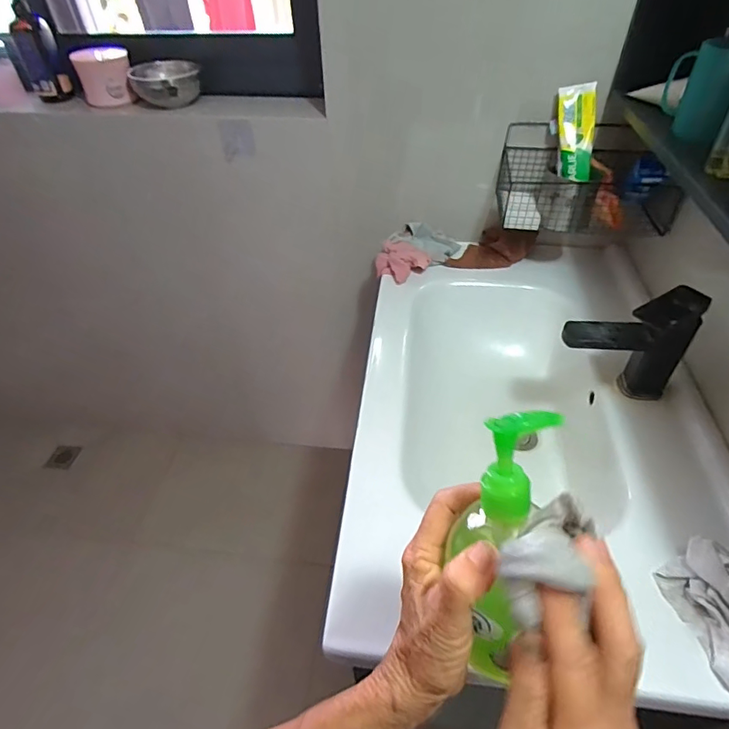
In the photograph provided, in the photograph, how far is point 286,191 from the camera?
1.180 m

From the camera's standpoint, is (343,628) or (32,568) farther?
(32,568)

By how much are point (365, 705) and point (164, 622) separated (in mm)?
1485

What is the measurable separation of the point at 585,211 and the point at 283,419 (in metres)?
1.163

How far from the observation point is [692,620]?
0.473 meters

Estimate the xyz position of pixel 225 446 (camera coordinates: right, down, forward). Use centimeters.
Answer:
(-49.5, 29.1, 167.3)

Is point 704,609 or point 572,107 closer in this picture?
point 704,609

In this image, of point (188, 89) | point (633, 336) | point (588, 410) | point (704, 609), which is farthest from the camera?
point (188, 89)

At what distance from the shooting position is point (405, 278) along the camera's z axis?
0.911m

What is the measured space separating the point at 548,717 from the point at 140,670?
1567 mm

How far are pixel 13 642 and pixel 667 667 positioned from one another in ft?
5.530

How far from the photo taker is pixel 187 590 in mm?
1519

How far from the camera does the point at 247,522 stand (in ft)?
5.250

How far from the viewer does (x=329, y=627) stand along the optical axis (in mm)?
478

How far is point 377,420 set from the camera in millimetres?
671

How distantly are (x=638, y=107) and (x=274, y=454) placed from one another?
137.8 cm

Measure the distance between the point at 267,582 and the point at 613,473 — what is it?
48.78 inches

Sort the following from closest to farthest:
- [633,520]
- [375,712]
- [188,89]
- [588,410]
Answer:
1. [375,712]
2. [633,520]
3. [588,410]
4. [188,89]

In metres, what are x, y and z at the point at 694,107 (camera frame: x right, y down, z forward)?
(0.410, -0.319, 0.585)

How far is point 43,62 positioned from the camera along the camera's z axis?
0.961 m

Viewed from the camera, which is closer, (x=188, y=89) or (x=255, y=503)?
(x=188, y=89)

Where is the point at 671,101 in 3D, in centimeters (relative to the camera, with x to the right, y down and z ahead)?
(40.4, -34.6, 61.9)

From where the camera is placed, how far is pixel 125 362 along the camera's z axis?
5.816ft
